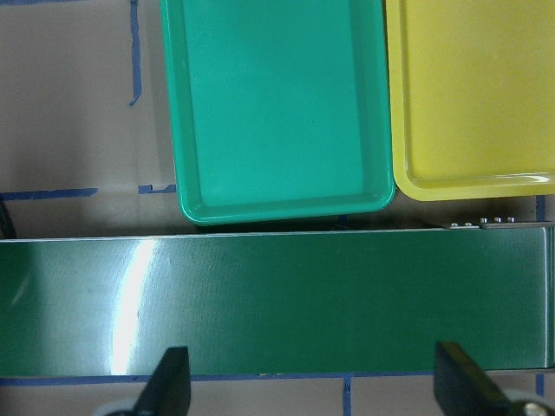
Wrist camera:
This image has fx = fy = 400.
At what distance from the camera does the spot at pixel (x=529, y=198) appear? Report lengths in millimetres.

482 millimetres.

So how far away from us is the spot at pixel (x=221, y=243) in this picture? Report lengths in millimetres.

424 millimetres.

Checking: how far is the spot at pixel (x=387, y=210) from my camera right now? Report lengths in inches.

19.2 inches.

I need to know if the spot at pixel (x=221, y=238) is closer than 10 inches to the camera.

No.

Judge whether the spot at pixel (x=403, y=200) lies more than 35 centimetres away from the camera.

Yes.

